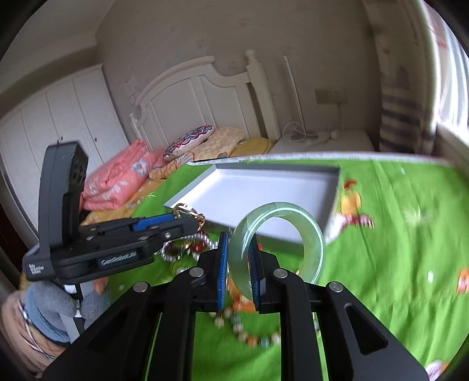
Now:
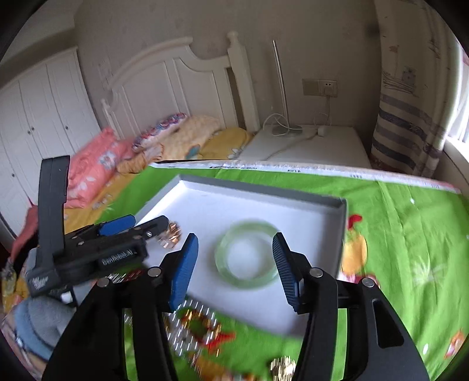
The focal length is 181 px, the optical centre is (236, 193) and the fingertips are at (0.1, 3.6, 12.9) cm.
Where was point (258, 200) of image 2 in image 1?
[277, 176]
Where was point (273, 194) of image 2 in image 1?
[288, 170]
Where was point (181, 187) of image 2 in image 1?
[216, 174]
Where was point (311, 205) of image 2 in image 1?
[316, 175]
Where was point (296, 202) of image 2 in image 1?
[305, 174]
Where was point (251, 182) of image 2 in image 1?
[271, 163]
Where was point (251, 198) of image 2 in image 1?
[272, 176]
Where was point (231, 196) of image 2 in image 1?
[256, 176]
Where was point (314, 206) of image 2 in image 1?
[318, 175]
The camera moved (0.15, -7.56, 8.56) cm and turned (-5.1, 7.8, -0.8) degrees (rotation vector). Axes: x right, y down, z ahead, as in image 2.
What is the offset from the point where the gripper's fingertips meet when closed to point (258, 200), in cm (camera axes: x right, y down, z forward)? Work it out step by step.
In image 1: (277, 176)
Lens distortion: small
With the camera's turn undone = (277, 176) rotated by (5.1, -7.8, 0.8) degrees = (252, 160)
Parallax in y = 160 - 200 = -40 px
Pixels from centre = 160 - 193 = -33 px
Depth = (focal length × move down - pixels from centre × move ahead) / parallax = (181 × (-7.56) - (-33) × 8.56) / (-40) = (-1368.36 - (-282.48)) / (-40) = -1085.88 / (-40) = 27.1 cm
Right of the camera = (x - centre x) × depth / focal length = (258 - 236) × 27.1 / 181 = 3.3 cm
Down from the camera = (y - centre y) × depth / focal length = (200 - 193) × 27.1 / 181 = 1.0 cm
From the fingertips = (right, down, depth) - fingertips = (3.3, 1.0, 27.1) - (0.1, 3.6, 12.9) = (3.2, -2.6, 14.2) cm
Would closing now pinch that exact spot? no
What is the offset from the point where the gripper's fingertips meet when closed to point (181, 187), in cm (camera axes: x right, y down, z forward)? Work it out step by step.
In image 1: (216, 174)
Lens distortion: small
With the camera's turn undone = (216, 174) rotated by (5.1, -7.8, 0.8) degrees = (190, 156)
Parallax in y = 156 - 187 = -31 px
Pixels from centre = 156 - 193 = -37 px
Depth = (focal length × move down - pixels from centre × move ahead) / parallax = (181 × (-7.56) - (-37) × 8.56) / (-31) = (-1368.36 - (-316.72)) / (-31) = -1051.64 / (-31) = 33.9 cm
Right of the camera ≈ -10.6 cm
Down from the camera ≈ -1.3 cm
From the fingertips = (right, down, depth) - fingertips = (-10.6, -1.3, 33.9) - (0.1, 3.6, 12.9) = (-10.7, -4.9, 21.0) cm
Would closing now pinch that exact spot? no
